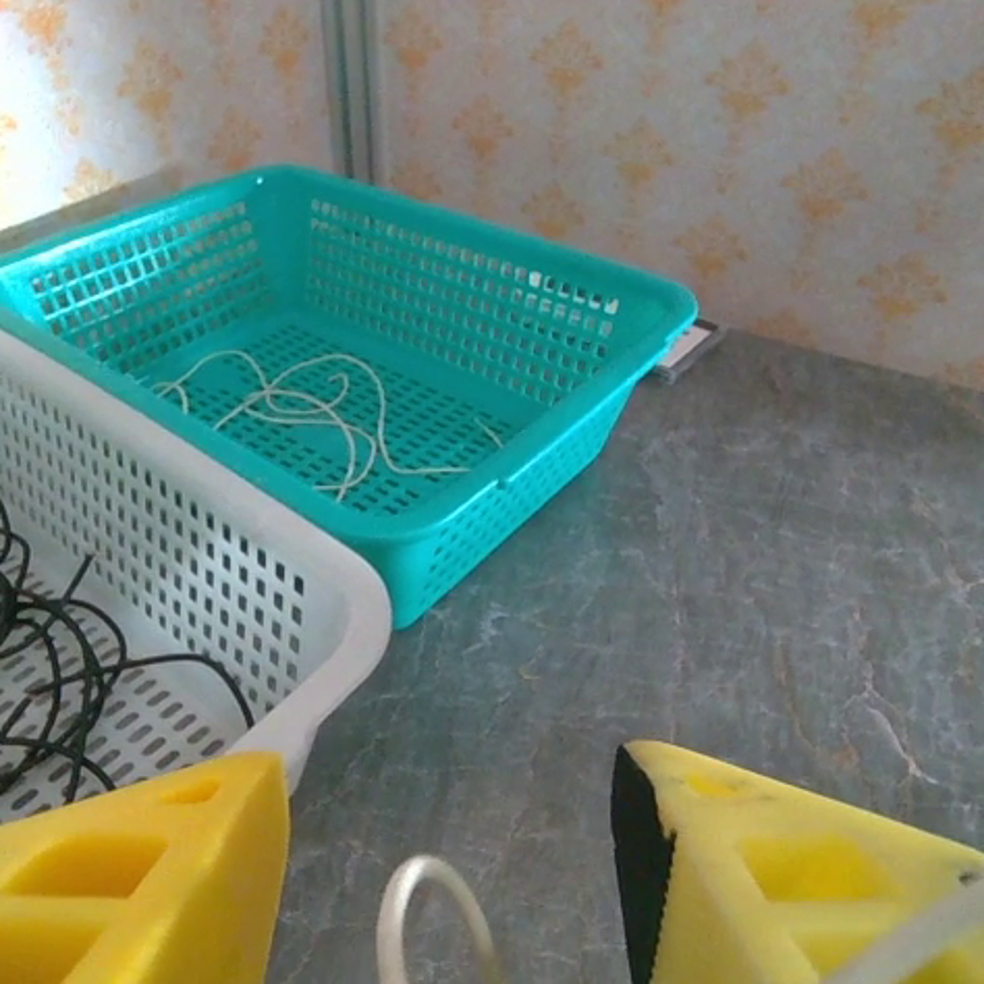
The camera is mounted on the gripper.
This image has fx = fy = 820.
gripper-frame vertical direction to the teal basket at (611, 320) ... down
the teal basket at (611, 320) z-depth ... 469 mm
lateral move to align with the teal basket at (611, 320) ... right by 94 mm
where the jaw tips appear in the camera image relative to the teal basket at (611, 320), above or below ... below
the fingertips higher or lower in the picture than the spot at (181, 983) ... higher
